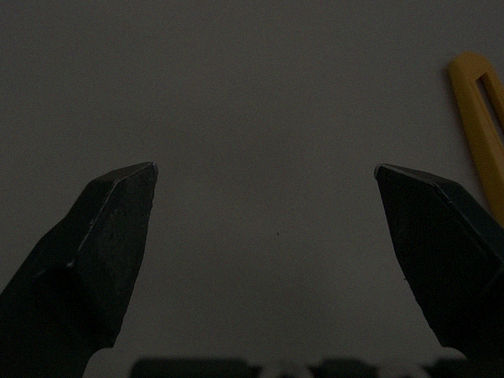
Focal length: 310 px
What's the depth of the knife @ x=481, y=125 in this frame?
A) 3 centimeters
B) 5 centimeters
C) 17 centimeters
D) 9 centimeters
C)
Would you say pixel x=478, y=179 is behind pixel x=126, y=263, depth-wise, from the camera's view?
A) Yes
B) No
A)
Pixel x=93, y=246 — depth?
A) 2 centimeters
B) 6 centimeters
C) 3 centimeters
B)
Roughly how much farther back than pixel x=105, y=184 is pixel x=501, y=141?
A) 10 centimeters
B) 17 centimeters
A)
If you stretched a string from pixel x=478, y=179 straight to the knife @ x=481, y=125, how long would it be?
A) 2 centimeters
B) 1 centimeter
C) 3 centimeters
C)
